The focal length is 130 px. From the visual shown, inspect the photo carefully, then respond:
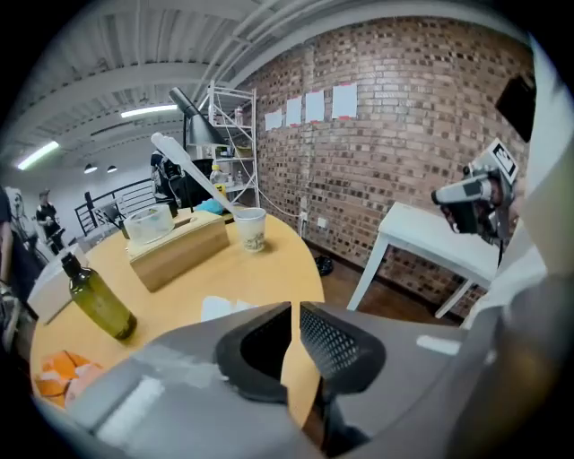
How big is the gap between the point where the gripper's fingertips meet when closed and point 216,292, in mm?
193

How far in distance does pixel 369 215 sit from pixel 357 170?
379 mm

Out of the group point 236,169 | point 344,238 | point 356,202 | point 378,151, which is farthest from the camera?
point 236,169

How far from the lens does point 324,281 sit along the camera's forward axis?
1189mm

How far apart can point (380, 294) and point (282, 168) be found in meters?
1.682

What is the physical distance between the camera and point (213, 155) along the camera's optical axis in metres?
1.406

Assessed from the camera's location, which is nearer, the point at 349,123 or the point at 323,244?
the point at 349,123

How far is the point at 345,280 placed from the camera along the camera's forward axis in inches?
47.52

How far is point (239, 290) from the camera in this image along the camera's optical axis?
0.759 feet

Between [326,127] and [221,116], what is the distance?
131.9 cm

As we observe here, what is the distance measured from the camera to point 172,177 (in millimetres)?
1913

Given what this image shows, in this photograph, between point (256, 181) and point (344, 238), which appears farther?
point (256, 181)

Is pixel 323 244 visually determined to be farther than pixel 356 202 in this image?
Yes

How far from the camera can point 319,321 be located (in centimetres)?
8.5

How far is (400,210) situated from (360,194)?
41.0 cm

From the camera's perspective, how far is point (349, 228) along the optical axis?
1.202 meters

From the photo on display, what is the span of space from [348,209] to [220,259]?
1.120 m

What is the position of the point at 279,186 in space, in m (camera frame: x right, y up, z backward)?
(-0.158, 0.615, -1.683)

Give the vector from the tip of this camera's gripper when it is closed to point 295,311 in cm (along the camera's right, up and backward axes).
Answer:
(-0.2, -6.5, -8.2)

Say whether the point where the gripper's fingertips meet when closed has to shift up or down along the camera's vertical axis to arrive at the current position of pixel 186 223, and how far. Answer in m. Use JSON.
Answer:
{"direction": "up", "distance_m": 0.081}

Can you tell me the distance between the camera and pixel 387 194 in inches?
34.19

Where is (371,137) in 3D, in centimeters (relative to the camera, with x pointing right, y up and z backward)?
(58.9, 71.6, -78.6)

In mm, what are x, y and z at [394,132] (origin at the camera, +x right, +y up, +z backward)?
(703, 704, -663)

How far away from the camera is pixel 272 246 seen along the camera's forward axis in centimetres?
35.8

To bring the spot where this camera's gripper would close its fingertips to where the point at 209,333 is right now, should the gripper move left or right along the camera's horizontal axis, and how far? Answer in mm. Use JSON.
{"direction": "left", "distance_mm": 52}

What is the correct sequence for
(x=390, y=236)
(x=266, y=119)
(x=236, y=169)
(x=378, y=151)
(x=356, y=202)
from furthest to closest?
1. (x=236, y=169)
2. (x=266, y=119)
3. (x=356, y=202)
4. (x=378, y=151)
5. (x=390, y=236)

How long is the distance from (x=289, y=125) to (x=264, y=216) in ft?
4.794
